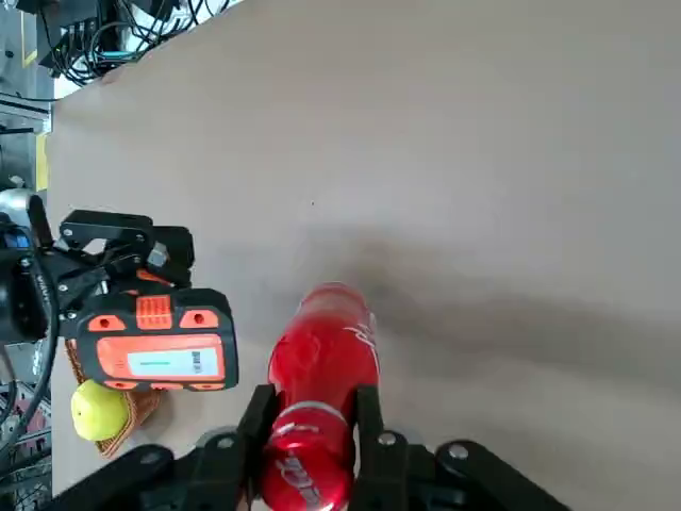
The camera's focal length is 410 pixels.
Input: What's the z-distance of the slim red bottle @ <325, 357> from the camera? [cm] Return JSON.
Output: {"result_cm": 15.5}
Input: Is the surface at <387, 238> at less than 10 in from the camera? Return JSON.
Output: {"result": false}
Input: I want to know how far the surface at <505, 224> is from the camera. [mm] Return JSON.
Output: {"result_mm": 369}
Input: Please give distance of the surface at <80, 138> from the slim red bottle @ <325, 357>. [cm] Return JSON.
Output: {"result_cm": 101.7}
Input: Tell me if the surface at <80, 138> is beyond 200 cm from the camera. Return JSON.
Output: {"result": false}
